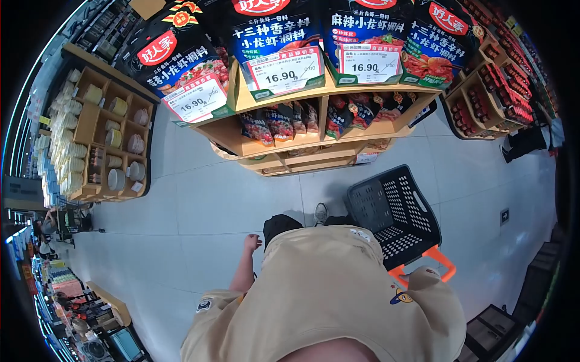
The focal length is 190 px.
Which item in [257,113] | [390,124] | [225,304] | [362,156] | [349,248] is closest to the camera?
[225,304]

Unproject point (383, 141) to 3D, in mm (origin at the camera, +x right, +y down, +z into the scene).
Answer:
(538, -263, 922)

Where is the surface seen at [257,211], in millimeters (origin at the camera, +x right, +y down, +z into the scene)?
(-229, 182, 1427)

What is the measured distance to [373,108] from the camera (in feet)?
1.768

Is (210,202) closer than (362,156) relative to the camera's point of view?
No

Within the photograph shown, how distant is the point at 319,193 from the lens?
4.691ft

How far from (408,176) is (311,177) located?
750mm

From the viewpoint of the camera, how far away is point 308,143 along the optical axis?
2.424ft

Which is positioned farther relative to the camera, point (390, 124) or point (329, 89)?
point (390, 124)

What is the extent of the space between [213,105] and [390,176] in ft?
3.680

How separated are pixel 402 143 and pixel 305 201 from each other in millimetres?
1139

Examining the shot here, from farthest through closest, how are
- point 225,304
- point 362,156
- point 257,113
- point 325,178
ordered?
point 325,178
point 362,156
point 257,113
point 225,304

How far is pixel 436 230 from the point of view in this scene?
0.704 metres

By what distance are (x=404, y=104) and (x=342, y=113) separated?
256 millimetres

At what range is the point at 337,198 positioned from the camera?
4.530 feet

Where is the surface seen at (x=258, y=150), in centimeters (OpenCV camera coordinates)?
(-12.3, -16.6, 79.1)

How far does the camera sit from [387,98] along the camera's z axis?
1.673ft

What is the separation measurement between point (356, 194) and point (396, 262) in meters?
0.659

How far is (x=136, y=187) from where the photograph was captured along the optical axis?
63.56 inches

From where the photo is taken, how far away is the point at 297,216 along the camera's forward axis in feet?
4.689

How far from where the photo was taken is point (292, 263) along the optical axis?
1.088ft

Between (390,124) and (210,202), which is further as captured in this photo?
(210,202)

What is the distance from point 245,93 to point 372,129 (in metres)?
0.558
